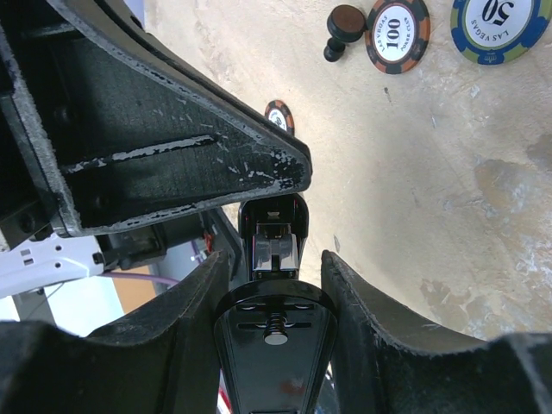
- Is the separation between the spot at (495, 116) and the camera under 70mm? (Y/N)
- N
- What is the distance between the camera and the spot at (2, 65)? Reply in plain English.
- The spot at (2, 65) sits about 104mm away.
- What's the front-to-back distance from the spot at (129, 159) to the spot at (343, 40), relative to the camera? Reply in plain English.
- I'd say 82mm.
